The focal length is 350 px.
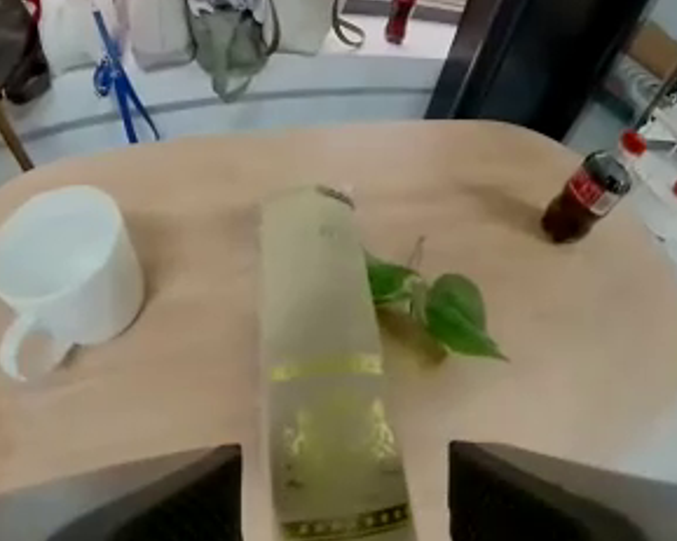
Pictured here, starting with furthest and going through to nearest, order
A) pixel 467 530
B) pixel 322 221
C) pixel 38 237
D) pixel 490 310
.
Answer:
pixel 490 310, pixel 38 237, pixel 322 221, pixel 467 530

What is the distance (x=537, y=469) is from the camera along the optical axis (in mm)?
67

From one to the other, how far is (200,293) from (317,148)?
0.236 m

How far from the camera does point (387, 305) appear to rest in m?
0.299

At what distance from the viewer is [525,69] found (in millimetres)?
568

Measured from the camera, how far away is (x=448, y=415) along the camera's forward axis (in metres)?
0.256

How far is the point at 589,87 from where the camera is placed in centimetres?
54.4

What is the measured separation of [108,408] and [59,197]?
15.9 cm

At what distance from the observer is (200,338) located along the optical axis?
26.7 cm

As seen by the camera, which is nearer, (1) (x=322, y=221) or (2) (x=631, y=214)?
(1) (x=322, y=221)

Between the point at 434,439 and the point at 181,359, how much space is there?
20.1cm

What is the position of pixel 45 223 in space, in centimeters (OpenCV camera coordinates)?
(-21.3, -3.5, 21.8)

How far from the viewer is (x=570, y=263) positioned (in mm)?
373

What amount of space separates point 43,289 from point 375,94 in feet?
2.922

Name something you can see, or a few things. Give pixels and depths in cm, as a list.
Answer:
- tall frosted bottle (322, 389): 10.8 cm

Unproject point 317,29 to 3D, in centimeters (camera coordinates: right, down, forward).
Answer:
(-5.1, -53.0, 69.1)

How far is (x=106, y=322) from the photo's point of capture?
0.776 ft

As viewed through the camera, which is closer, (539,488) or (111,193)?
(539,488)
